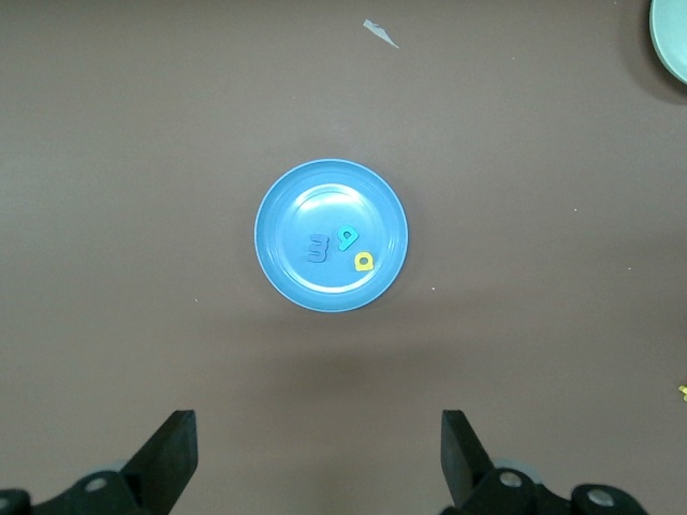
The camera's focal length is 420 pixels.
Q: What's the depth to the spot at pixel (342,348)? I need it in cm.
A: 57.5
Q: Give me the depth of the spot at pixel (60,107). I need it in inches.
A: 21.6
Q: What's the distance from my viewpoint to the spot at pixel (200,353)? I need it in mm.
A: 582
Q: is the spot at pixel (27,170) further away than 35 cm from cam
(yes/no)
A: Yes
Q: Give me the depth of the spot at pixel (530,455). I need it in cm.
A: 58.6
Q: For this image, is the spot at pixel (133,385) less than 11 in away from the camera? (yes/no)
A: No
